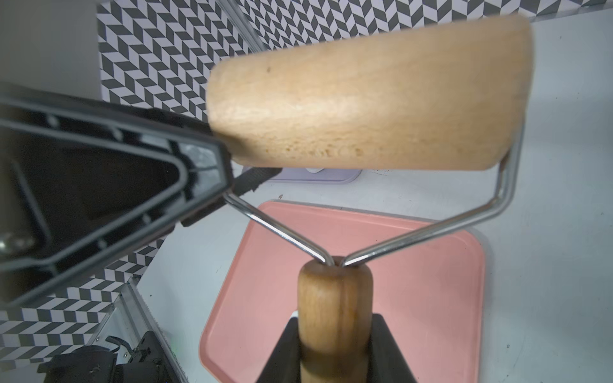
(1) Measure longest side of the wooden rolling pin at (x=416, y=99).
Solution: approx. 90 mm
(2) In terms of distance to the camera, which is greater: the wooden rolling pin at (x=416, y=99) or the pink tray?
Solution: the pink tray
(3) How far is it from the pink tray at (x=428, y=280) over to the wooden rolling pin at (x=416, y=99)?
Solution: approx. 244 mm
